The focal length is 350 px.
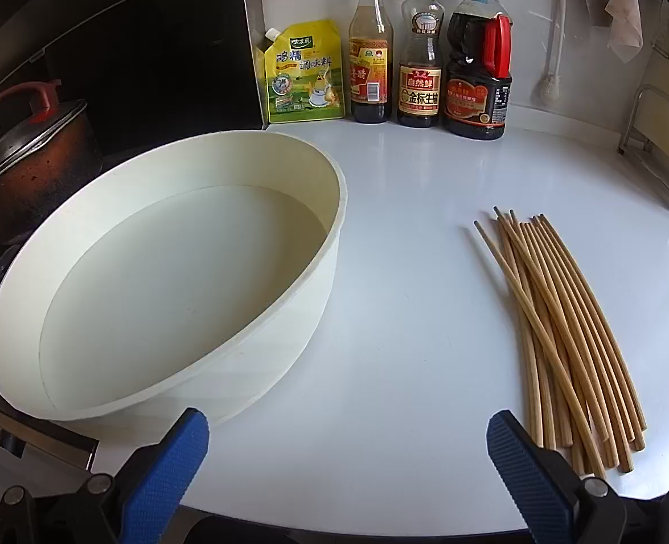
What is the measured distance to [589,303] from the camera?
0.230 metres

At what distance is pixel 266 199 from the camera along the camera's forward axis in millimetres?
316

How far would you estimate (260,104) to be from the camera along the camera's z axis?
0.502 meters

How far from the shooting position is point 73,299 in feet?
0.805

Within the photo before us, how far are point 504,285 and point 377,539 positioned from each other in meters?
0.207

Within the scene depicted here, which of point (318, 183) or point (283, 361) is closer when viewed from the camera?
point (283, 361)

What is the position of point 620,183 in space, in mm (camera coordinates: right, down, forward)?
(441, -156, 397)

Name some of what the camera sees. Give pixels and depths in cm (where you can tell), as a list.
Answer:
- lidded pot (31,160)
- chopsticks (560,331): 20.9 cm
- white round basin (167,286): 24.3 cm

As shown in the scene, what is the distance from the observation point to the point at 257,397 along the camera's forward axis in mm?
183

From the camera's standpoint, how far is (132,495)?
0.059 metres

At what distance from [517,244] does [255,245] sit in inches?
8.76

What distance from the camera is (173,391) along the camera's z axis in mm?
122

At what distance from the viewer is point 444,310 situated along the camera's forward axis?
242 mm

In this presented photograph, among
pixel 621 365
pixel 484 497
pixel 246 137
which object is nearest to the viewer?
pixel 484 497

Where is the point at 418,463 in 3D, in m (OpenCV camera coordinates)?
(0.046, 0.103, 0.165)

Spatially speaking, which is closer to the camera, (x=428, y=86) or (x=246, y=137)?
(x=246, y=137)

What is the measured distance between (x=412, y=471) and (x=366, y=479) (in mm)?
26

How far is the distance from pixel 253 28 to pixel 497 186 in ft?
1.369
